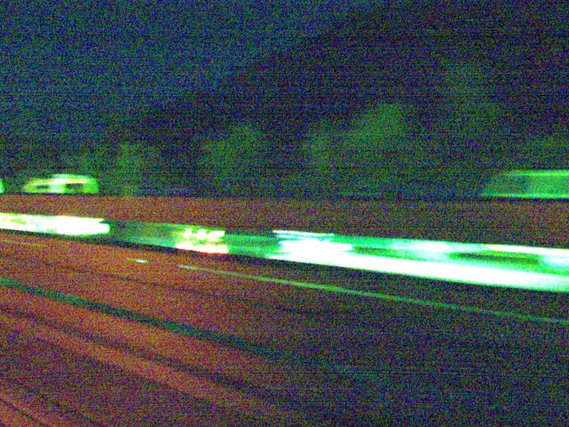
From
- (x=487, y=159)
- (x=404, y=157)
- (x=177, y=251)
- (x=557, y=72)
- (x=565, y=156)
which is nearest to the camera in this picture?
(x=177, y=251)

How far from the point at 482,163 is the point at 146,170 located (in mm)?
32961

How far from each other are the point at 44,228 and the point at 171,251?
441 cm

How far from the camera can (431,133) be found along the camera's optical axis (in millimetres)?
30807

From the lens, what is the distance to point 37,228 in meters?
6.57

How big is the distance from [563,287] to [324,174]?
107ft

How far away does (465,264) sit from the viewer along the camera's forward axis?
221 centimetres

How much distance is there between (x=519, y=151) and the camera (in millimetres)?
26293

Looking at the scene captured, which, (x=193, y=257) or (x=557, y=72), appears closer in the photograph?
(x=193, y=257)

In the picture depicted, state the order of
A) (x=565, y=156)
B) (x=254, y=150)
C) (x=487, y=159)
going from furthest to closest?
(x=254, y=150)
(x=487, y=159)
(x=565, y=156)

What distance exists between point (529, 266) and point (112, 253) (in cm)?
899

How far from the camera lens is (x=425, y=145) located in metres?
30.9

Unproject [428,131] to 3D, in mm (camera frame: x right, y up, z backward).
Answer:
(7462, 4146, -30878)

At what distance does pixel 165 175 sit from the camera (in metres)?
47.0

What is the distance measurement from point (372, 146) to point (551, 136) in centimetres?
851

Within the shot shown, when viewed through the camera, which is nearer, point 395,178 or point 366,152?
point 395,178

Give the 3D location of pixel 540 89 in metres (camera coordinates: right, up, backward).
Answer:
(33.55, 15.76, -77.70)

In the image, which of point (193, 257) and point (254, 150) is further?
point (254, 150)

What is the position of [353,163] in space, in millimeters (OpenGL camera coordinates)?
(3809, 2703, -33077)

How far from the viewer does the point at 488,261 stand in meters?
2.14

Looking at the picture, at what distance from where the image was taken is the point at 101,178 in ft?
176

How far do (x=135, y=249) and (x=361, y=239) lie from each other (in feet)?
25.9

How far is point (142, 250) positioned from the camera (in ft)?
35.0
